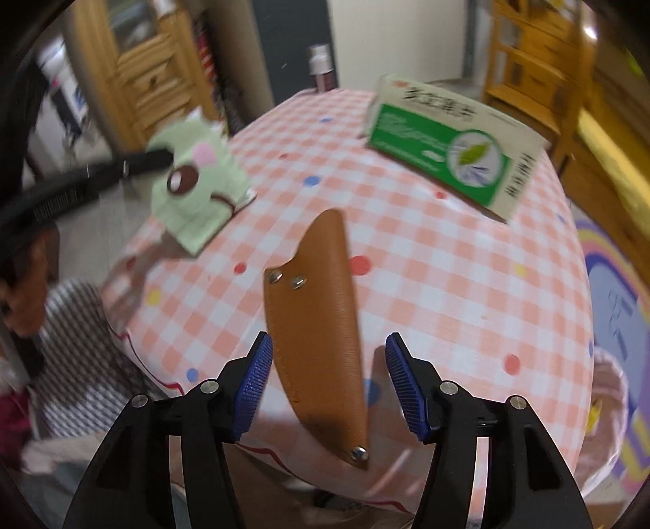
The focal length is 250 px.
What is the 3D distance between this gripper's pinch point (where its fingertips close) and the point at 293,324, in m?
0.023

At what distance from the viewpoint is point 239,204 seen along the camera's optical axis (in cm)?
19.7

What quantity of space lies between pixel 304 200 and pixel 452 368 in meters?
0.164

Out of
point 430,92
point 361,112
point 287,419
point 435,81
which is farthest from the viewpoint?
point 435,81

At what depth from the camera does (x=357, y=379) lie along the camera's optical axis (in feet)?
0.363

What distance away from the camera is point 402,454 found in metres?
0.099

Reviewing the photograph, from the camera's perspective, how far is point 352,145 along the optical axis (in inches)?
9.44

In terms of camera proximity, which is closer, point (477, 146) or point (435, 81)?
point (477, 146)

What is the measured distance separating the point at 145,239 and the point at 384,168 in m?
0.247

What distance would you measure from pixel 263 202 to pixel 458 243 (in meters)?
0.159

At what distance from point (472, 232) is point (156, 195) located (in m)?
0.232

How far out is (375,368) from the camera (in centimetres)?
12.6

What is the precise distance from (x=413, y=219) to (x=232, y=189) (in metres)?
0.143

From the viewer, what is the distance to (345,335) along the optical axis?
4.72 inches

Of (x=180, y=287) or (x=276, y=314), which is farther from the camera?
(x=180, y=287)

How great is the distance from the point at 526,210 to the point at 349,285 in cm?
18.8

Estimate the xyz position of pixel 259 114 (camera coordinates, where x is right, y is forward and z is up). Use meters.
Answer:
(-0.346, 1.046, 0.820)

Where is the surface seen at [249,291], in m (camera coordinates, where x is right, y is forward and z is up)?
(-0.052, 0.159, -0.010)

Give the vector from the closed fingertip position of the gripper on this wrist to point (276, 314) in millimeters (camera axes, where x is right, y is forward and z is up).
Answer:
(-30, 11, 15)

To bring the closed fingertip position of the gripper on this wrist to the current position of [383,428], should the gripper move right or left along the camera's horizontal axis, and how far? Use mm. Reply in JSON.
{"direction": "right", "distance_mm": 27}

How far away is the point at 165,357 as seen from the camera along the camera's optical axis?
138 millimetres

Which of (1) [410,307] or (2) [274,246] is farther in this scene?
(2) [274,246]

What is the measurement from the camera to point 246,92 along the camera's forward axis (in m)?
0.969

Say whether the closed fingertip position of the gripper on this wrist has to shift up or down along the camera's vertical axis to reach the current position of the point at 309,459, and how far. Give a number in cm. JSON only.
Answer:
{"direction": "down", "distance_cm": 5.7}

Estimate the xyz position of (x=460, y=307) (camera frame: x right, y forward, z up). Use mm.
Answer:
(80, 137, -19)

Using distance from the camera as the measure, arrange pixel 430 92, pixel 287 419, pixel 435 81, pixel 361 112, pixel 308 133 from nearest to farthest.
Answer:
pixel 287 419
pixel 430 92
pixel 308 133
pixel 361 112
pixel 435 81

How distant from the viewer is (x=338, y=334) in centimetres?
12.0
